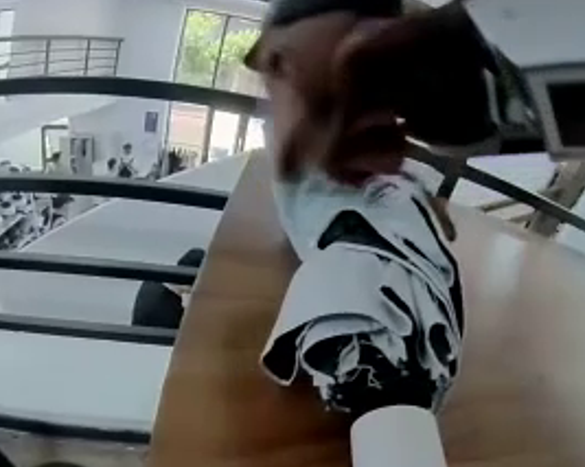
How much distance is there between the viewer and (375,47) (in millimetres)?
124

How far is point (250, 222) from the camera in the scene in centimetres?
29.6

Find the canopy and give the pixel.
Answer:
(364,270)

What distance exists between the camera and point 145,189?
659 mm

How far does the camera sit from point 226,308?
0.618ft

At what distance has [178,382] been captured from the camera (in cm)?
13.9

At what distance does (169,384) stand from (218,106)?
0.548 metres

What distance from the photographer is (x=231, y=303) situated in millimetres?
193

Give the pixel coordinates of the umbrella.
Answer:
(373, 354)

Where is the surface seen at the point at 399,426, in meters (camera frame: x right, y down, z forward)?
(0.030, 0.058, 0.086)

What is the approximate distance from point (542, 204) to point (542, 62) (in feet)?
2.604

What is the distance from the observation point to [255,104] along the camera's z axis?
606 mm

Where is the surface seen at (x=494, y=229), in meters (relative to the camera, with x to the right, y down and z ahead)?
(0.332, -0.025, 0.503)

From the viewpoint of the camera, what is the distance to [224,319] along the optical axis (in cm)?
18.0
